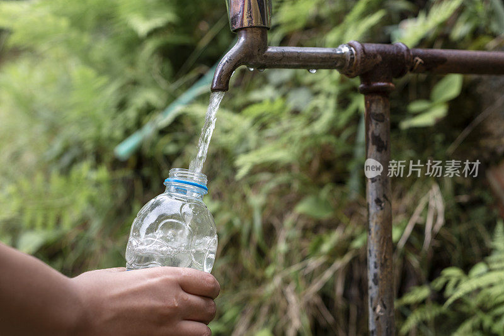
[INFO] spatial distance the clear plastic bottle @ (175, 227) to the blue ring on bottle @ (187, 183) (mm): 55
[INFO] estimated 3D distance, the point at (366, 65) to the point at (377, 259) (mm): 151
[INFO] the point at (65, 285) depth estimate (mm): 421
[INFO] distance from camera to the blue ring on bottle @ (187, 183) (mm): 498
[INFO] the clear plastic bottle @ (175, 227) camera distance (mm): 538
